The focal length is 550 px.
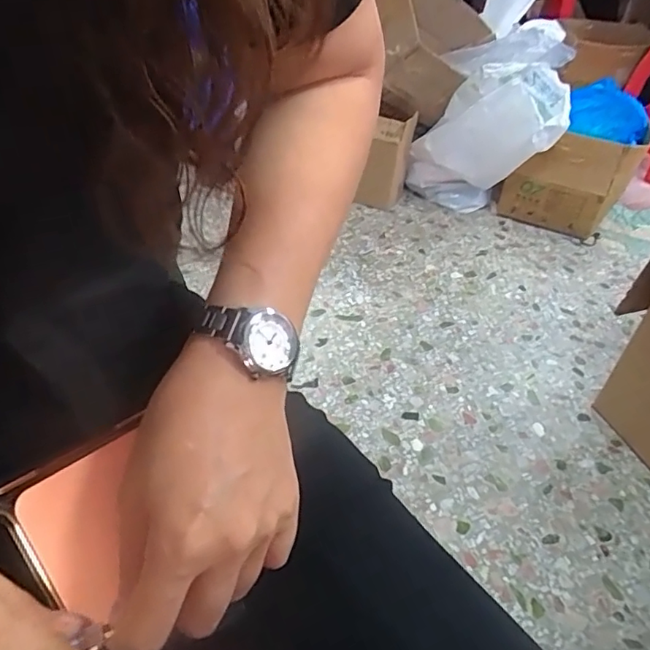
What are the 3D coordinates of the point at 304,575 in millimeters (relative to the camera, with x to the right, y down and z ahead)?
(-14, 179, 392)

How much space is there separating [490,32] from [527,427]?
1399mm

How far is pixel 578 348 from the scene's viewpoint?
4.576 feet

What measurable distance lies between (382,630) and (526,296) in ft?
4.363

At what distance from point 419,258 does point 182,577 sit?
150.1 cm

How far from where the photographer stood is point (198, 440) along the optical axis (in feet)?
0.757

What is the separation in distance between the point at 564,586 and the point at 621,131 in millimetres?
1380

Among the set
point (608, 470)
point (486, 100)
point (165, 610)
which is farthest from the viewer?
point (486, 100)

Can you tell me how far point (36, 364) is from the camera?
11.73 inches

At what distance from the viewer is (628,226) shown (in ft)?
6.338

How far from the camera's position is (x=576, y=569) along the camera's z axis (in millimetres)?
950

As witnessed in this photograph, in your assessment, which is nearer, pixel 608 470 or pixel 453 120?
pixel 608 470

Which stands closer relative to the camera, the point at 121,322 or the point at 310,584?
the point at 121,322

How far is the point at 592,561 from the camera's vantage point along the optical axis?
96.5 centimetres

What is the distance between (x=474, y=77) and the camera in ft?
5.319

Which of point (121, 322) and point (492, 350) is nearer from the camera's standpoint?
point (121, 322)

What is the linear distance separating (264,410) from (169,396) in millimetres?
44

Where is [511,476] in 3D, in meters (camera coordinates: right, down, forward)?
(0.367, 0.298, 1.075)

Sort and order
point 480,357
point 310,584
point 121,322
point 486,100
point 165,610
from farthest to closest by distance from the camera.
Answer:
point 486,100 → point 480,357 → point 310,584 → point 121,322 → point 165,610

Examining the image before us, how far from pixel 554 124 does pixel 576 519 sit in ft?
3.486

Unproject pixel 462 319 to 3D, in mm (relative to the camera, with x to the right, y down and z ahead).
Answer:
(358, -14, 1422)

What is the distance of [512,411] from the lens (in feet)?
3.916

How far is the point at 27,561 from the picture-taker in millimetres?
245
